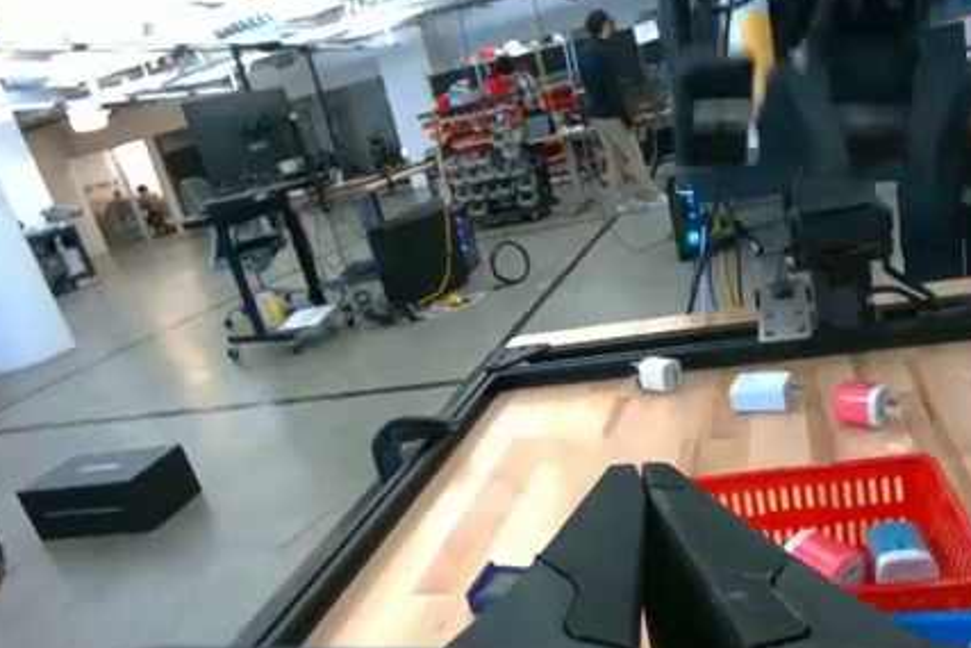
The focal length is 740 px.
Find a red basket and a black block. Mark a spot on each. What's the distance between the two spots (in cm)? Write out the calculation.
Red basket: at (835, 496), depth ≈ 43.2 cm
Black block: at (114, 492), depth ≈ 256.7 cm
Gap across the image ≈ 180.4 cm
Depth gap = 256.7 − 43.2 = 213.5 cm
Straight-line distance = √(gap across the image² + depth gap²) = √(180.4² + 213.5²) = 279.5 cm
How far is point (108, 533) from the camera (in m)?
2.618
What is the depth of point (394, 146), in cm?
517.5
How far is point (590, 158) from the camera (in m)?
5.175
